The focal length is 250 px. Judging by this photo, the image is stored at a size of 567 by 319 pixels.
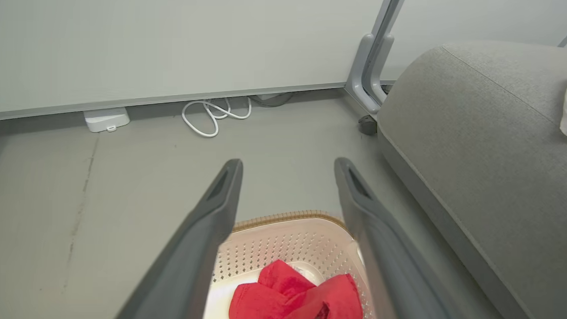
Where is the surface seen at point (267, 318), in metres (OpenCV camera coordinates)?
(-0.025, 0.242, 0.383)

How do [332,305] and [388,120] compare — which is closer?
[332,305]

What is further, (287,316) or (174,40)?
(174,40)

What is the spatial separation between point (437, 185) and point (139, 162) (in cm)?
64.4

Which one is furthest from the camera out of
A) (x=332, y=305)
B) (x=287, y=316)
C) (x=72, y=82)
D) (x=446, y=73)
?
(x=72, y=82)

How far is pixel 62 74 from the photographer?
511 mm

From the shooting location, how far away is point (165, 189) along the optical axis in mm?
548

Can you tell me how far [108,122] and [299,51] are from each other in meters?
0.526

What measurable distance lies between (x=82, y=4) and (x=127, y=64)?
0.426ft

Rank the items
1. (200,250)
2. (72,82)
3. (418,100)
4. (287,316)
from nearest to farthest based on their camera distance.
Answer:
(200,250), (287,316), (418,100), (72,82)

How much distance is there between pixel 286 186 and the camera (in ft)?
1.948

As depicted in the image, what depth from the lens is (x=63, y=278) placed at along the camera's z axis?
41.4cm

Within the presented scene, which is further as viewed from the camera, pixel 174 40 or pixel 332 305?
pixel 174 40

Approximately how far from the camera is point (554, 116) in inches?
12.07

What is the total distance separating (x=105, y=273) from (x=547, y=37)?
5.721ft

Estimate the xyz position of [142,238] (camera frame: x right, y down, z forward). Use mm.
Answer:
(-263, 148, 474)

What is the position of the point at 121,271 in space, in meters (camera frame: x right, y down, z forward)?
(-0.277, 0.191, 0.434)

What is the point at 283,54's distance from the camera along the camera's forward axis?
65.0 cm

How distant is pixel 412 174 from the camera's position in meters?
0.528

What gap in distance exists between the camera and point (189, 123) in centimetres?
68.0

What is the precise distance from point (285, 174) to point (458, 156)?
0.367 meters

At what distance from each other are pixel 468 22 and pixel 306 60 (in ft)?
1.966

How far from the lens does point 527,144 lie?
1.050 feet
